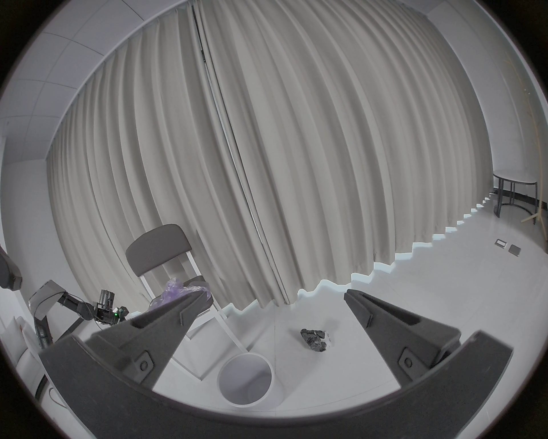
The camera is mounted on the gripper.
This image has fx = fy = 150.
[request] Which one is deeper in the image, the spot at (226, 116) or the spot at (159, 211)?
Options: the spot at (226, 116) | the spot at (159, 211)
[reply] the spot at (159, 211)
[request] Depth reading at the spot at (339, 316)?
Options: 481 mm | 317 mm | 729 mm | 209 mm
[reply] 729 mm
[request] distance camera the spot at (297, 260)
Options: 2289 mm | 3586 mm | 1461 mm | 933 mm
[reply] 933 mm
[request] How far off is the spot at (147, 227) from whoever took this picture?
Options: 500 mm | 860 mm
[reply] 860 mm
